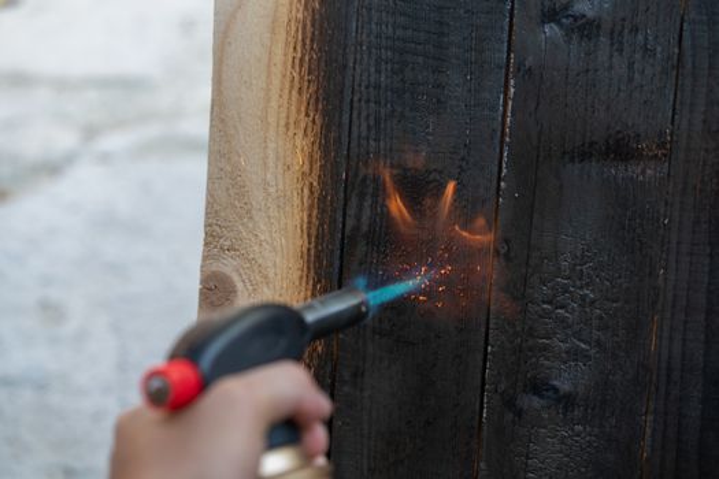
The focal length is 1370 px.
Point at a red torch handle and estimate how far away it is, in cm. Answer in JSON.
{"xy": [173, 385], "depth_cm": 60.0}
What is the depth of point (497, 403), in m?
0.863
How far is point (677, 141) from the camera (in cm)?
82.1
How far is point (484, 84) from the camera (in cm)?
84.4
